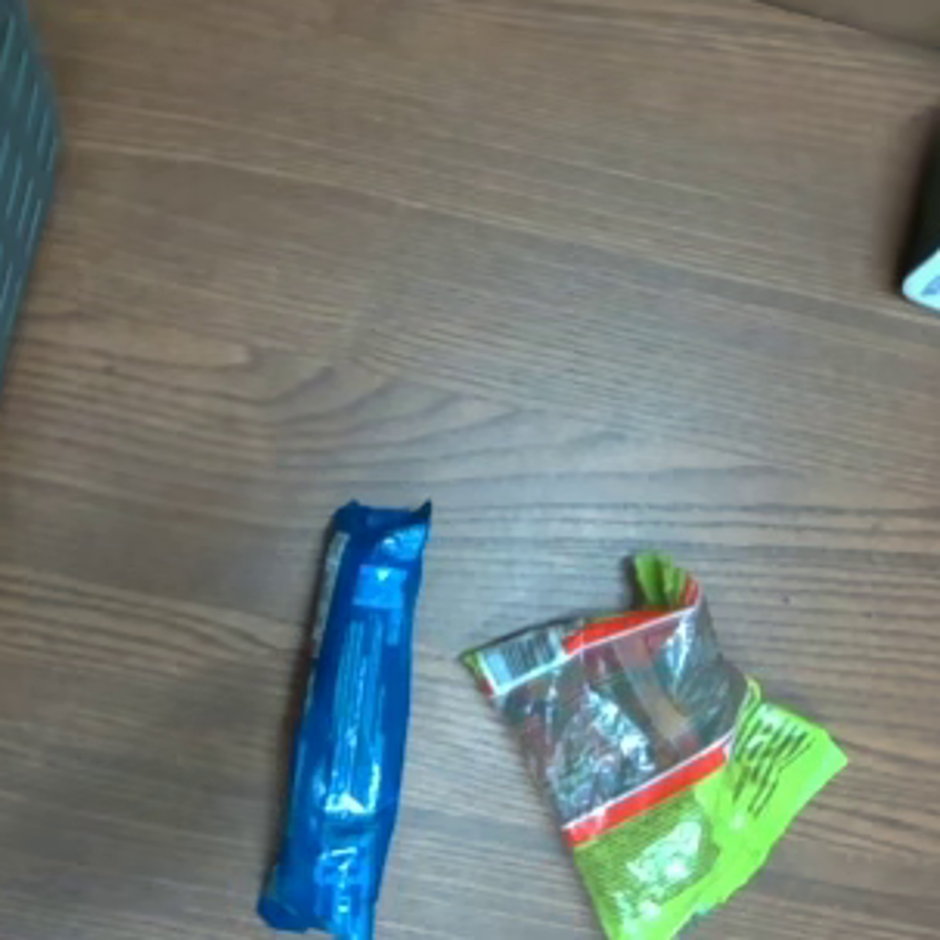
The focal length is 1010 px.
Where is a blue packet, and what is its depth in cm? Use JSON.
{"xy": [321, 895], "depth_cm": 41.2}
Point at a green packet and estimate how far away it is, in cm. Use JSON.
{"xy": [677, 767], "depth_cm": 43.7}
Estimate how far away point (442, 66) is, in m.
0.525
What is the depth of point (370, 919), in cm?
41.7
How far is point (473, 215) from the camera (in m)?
0.513
